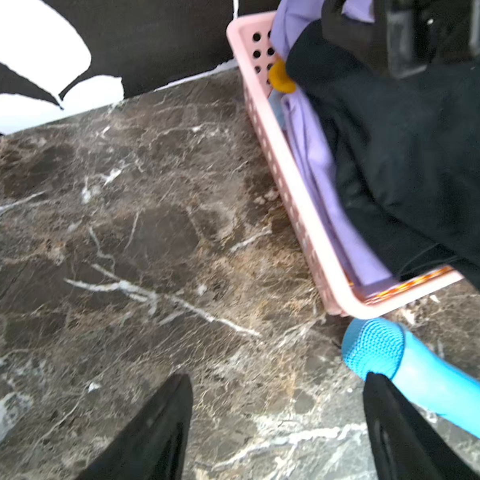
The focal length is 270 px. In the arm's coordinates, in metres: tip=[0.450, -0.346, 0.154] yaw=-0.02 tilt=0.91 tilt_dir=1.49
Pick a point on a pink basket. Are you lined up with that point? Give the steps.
Pink basket: at (247, 29)
Spot straight below the gripper: (265, 376)
Gap right in the picture ≈ -0.021 m
Gap up in the picture ≈ 0.264 m
Picture right, in the arm's axes = (cos(yaw), sin(yaw)) = (cos(-0.02), sin(-0.02)) = (1.000, -0.020)
Picture up, in the arm's axes = (-sin(yaw), cos(yaw)) = (0.020, 1.000)
Move = gap right × picture right + gap up × picture up = -0.021 × (1.000, -0.020) + 0.264 × (0.020, 1.000) = (-0.016, 0.264) m
New position = tip + move = (0.450, -0.346) + (-0.016, 0.264) = (0.434, -0.082) m
Distance to move = √((-0.016)² + 0.264²) = 0.264 m
Lined up (within 0.02 m)? 0.264 ≥ 0.02, so no
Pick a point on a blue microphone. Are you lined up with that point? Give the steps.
Blue microphone: at (381, 347)
Spot straight below the gripper: (265, 376)
Gap right in the picture ≈ 0.078 m
Gap up in the picture ≈ 0.017 m
Picture right, in the arm's axes = (cos(yaw), sin(yaw)) = (cos(-0.02), sin(-0.02)) = (1.000, -0.020)
Picture up, in the arm's axes = (-sin(yaw), cos(yaw)) = (0.020, 1.000)
Move = gap right × picture right + gap up × picture up = 0.078 × (1.000, -0.020) + 0.017 × (0.020, 1.000) = (0.078, 0.015) m
New position = tip + move = (0.450, -0.346) + (0.078, 0.015) = (0.528, -0.331) m
Distance to move = √(0.078² + 0.015²) = 0.079 m
Lined up (within 0.02 m)? 0.079 ≥ 0.02, so no
